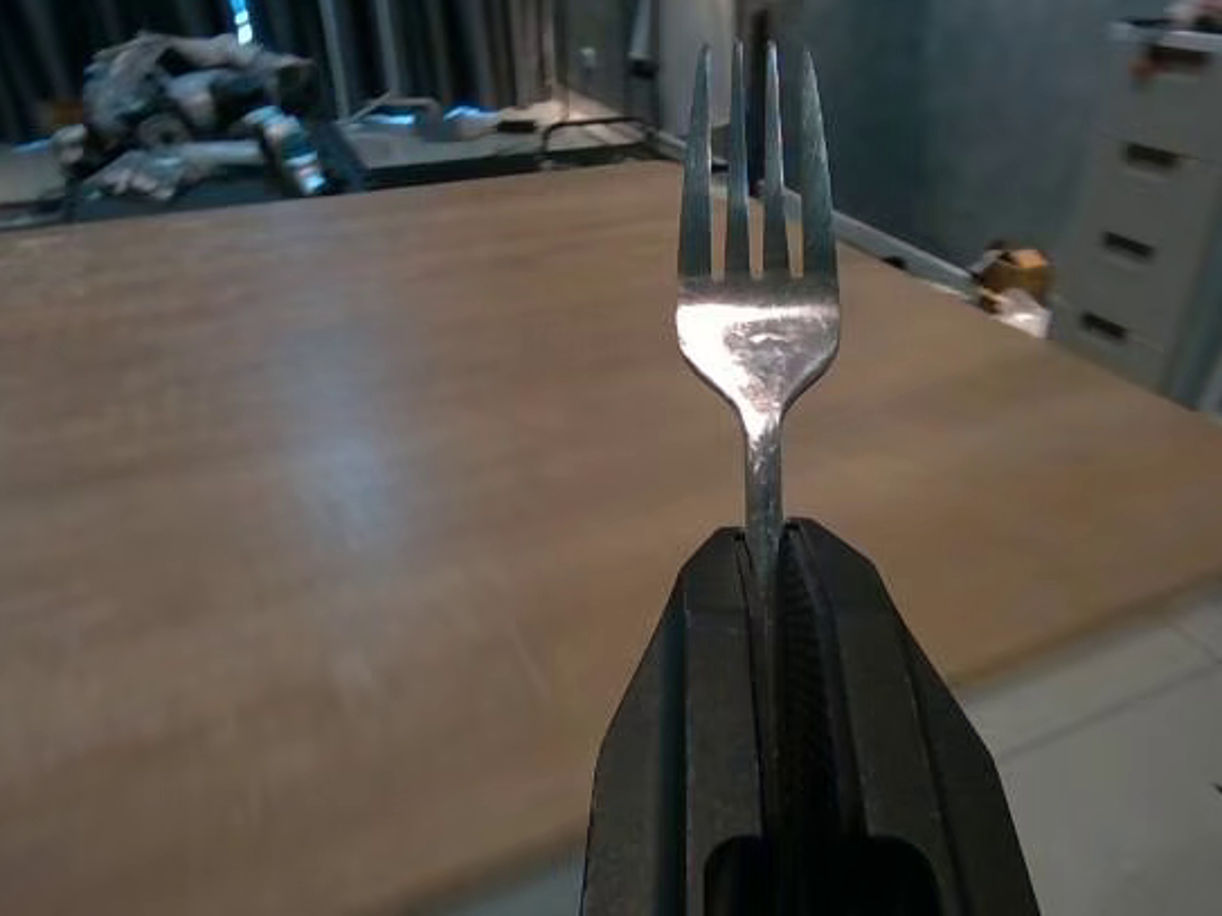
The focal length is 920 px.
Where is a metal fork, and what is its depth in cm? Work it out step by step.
Location: (757, 329)
Edges: (678, 331), (838, 331)
Apparent size = 838 - 678 = 160 px
Real size ≈ 2.2 cm
Depth = focal length * real size / apparent size = 920 * 2.2 / 160 = 12.7 cm
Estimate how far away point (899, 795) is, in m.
0.068
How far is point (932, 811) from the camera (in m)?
0.067
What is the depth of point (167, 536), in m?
0.337
